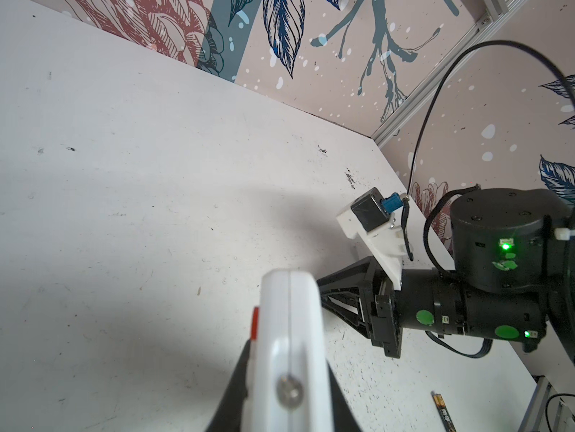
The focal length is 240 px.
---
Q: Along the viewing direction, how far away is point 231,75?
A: 0.543 m.
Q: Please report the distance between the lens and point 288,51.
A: 0.553 m.
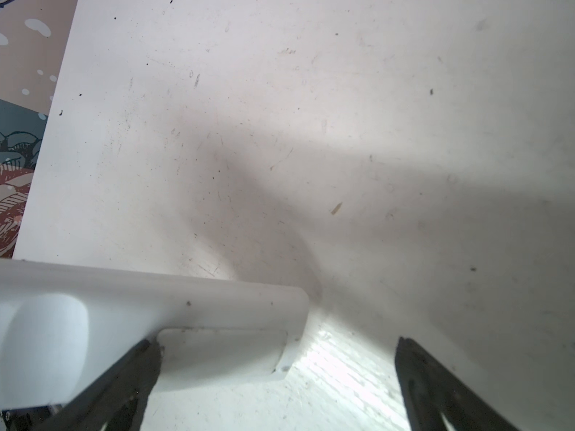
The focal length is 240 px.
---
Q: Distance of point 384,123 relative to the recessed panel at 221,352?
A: 0.134 m.
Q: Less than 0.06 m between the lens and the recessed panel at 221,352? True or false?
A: False.
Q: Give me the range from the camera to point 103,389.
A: 0.066 m.
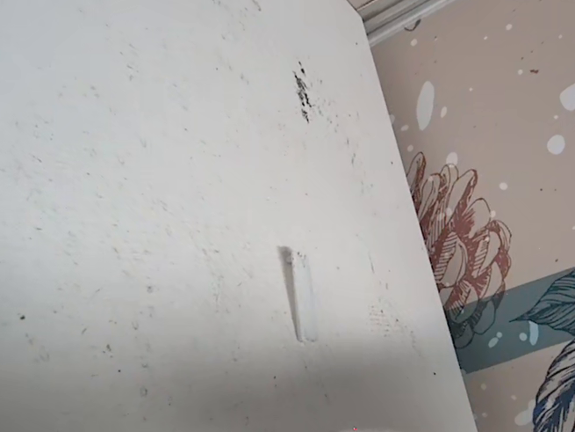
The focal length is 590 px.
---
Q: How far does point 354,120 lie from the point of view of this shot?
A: 0.681 m.
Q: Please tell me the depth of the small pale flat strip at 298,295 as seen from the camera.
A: 0.419 m.
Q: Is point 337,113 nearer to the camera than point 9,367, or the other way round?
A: Point 9,367.
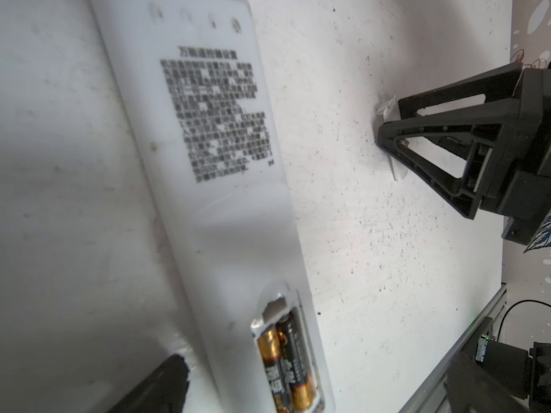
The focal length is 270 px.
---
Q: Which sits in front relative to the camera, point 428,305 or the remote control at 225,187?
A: The remote control at 225,187.
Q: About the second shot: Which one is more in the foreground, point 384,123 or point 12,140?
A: Point 384,123.
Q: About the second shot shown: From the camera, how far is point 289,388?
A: 0.147 m.
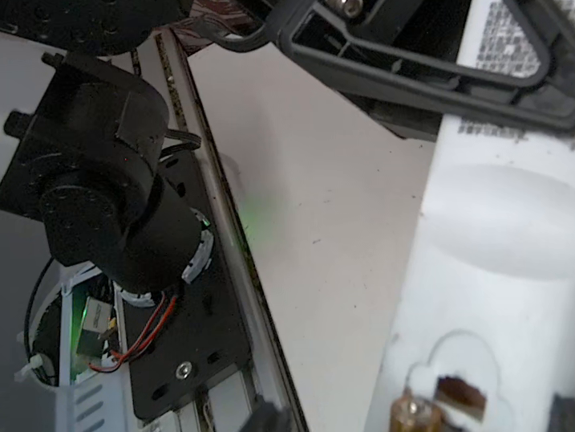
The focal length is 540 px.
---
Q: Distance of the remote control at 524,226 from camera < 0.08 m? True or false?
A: False.
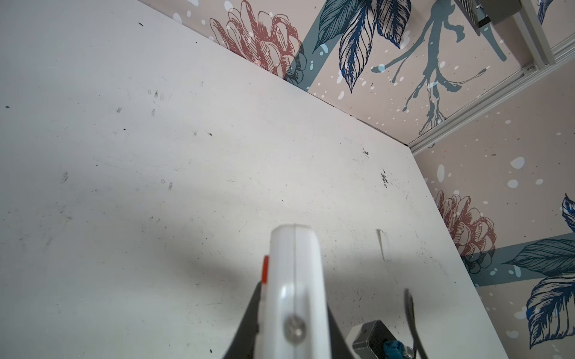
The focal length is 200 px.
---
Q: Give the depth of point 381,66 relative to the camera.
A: 0.603 m.
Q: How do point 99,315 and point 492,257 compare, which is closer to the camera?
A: Point 99,315.
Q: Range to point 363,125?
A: 0.699 m.
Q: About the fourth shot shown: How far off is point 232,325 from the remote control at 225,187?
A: 0.046 m.
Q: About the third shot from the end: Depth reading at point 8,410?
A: 0.080 m.
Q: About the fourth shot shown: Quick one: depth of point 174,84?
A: 0.086 m.
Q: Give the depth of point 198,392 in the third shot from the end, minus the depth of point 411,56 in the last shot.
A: -0.473 m.
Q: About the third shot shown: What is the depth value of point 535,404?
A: 0.722 m.
